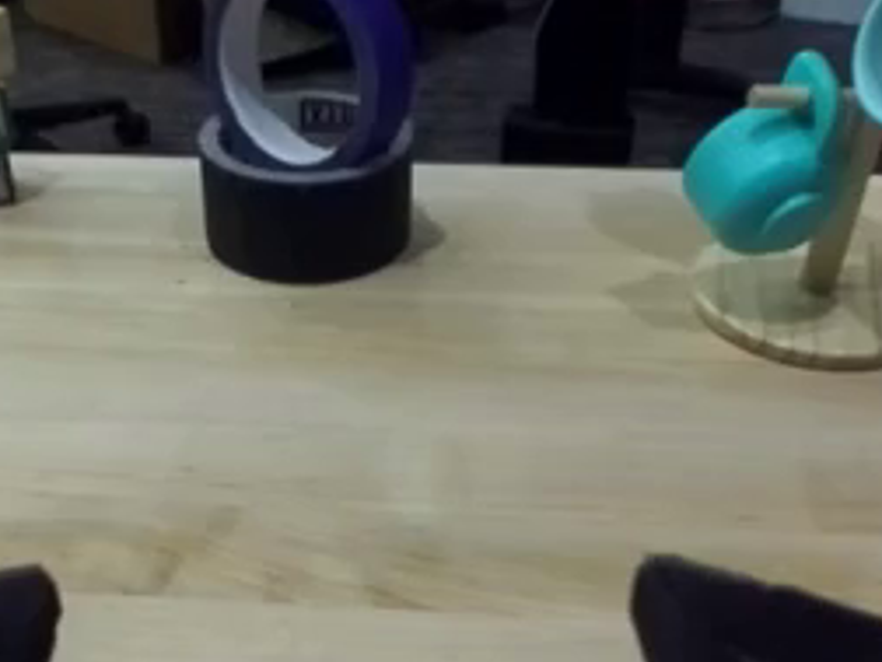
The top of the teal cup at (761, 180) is 10.3 cm above the table.
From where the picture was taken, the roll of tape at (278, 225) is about 53.5 cm away.
